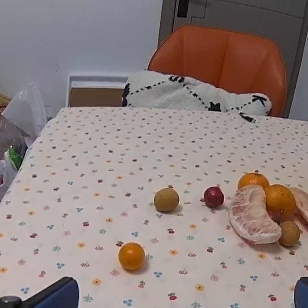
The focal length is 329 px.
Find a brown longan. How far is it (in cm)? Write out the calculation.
Pixel: (166, 199)
Endpoints: (154, 206), (178, 194)
Apparent size = sqrt((178 - 154)**2 + (206 - 194)**2) = 27 px
Physical size ~ 3.0 cm
Distance from the camera = focal length * physical size / apparent size = 329 * 3.0 / 27 = 36.6 cm
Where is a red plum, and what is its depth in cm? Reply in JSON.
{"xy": [213, 196], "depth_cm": 37.6}
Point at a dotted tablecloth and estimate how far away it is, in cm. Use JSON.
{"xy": [112, 172], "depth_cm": 42.4}
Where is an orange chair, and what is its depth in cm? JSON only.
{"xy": [222, 69], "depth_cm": 109.7}
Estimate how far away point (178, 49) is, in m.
1.057
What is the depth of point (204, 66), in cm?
108.7
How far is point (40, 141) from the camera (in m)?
0.475
